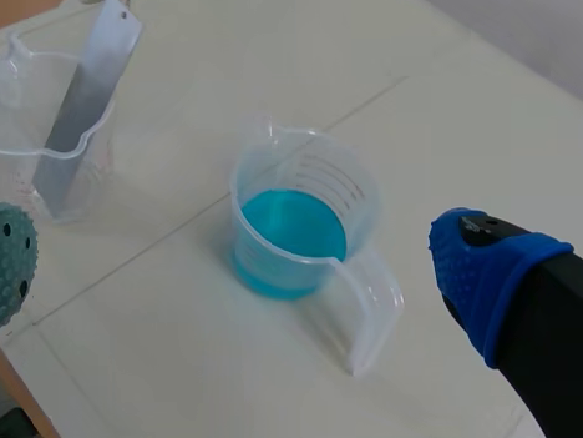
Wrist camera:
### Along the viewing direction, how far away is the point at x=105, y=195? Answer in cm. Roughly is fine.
It's 36 centimeters away.

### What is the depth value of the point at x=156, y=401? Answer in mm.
295 millimeters, roughly.

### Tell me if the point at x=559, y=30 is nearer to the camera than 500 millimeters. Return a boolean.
false

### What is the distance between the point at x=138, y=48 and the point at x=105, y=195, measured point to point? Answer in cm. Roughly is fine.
Straight line: 17 centimeters.

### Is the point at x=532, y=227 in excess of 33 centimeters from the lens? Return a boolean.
true

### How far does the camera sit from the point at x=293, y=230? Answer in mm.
Looks like 356 millimeters.

